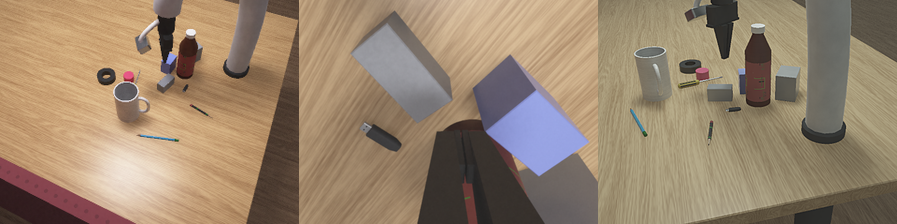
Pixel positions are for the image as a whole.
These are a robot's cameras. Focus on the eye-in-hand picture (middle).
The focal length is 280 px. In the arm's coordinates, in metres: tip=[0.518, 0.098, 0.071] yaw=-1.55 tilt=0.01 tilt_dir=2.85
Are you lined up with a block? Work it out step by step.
Block: at (404, 67)
Spot straight below the gripper: (448, 53)
Offset right in the picture ≈ -0.027 m
Offset up in the picture ≈ 0.004 m
Picture right, in the arm's axes = (cos(yaw), sin(yaw)) = (cos(-1.55), sin(-1.55)) = (0.021, -1.000)
Picture up, in the arm's axes = (-sin(yaw), cos(yaw)) = (1.000, 0.021)
Move = offset right · picture right + offset up · picture up = -0.027 · (0.021, -1.000) + 0.004 · (1.000, 0.021) = (0.003, 0.027) m
Goal = tip + move = (0.518, 0.098) + (0.003, 0.027) = (0.521, 0.125) m
Distance to move = √(0.003² + 0.027²) = 0.027 m
Lined up (within 0.02 m)? 0.027 ≥ 0.02, so no
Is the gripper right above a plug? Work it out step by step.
Plug: at (381, 136)
Spot straight below the gripper: (448, 53)
Offset right in the picture ≈ -0.051 m
Offset up in the picture ≈ -0.065 m
Picture right, in the arm's axes = (cos(yaw), sin(yaw)) = (cos(-1.55), sin(-1.55)) = (0.021, -1.000)
Picture up, in the arm's axes = (-sin(yaw), cos(yaw)) = (1.000, 0.021)
Move = offset right · picture right + offset up · picture up = -0.051 · (0.021, -1.000) + (-0.065) · (1.000, 0.021) = (-0.066, 0.050) m
Goal = tip + move = (0.518, 0.098) + (-0.066, 0.050) = (0.452, 0.148) m
Distance to move = √((-0.066)² + 0.050²) = 0.083 m
Lined up (within 0.02 m)? 0.083 ≥ 0.02, so no
